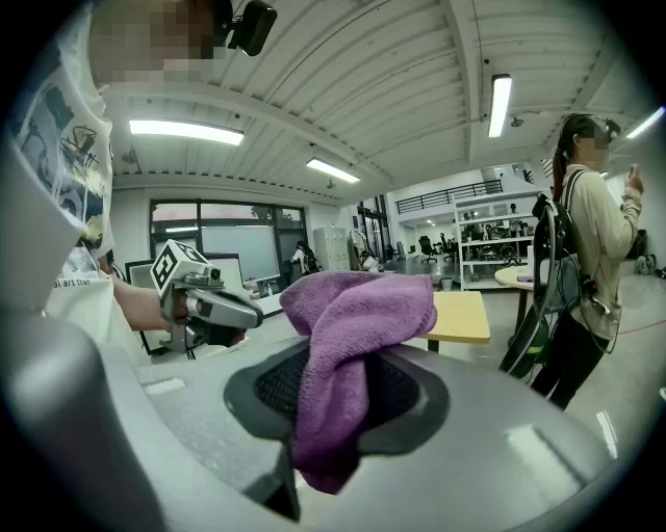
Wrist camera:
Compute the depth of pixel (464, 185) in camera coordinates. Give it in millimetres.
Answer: 6116 millimetres
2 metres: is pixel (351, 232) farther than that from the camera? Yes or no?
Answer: Yes
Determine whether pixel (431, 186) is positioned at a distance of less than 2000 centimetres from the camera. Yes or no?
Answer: Yes
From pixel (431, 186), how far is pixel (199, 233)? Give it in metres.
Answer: 9.455 metres
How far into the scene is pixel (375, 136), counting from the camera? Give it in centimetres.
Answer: 204.9 centimetres
